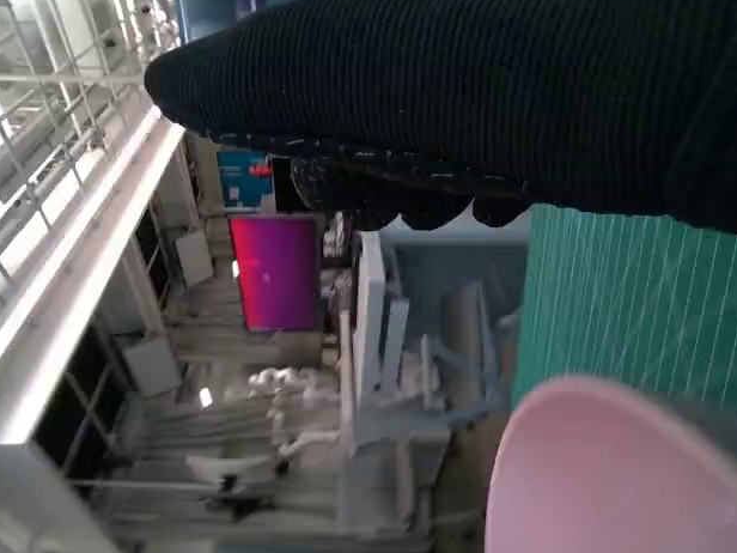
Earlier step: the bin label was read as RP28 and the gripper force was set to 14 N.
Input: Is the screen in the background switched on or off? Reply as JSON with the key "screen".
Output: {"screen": "on"}
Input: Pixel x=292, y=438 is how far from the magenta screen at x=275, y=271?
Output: approx. 2.8 m
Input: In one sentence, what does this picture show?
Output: A dark gloved hand reaches across the top of a sideways view of a cluttered room, with a pink object and a green lined surface on the right and a glowing colourful screen in the background.
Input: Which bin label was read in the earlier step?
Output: The bin label was read as RP28.
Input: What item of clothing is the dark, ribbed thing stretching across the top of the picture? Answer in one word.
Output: Glove
